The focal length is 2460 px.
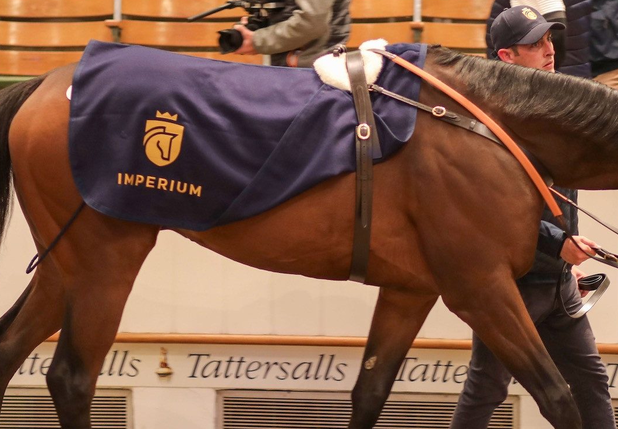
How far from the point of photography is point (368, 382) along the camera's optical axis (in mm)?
8020

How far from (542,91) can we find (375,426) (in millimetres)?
2473

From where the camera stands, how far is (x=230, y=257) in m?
7.88

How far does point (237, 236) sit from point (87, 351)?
59 centimetres

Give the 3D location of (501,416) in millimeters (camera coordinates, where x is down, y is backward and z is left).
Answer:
(788, -9587, -752)

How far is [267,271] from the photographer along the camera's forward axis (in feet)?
29.4

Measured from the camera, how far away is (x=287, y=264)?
776 cm

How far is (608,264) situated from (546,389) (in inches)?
23.6

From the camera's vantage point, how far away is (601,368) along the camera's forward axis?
27.1ft

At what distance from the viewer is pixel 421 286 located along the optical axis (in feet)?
25.3

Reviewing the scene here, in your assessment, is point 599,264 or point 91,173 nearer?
point 91,173

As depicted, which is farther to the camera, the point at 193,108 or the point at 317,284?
the point at 317,284

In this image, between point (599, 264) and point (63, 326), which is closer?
point (63, 326)

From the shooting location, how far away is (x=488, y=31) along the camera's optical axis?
8452 millimetres

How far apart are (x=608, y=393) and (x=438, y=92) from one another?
1.45 metres

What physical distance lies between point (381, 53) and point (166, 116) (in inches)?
29.6

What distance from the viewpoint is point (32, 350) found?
8.31m

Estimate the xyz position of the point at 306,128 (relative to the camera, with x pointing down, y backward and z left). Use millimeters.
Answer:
(-259, -7420, 7)

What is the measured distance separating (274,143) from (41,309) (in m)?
1.20

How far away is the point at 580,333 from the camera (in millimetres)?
8241

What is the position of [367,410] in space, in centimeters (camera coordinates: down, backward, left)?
(64, -804, -19)
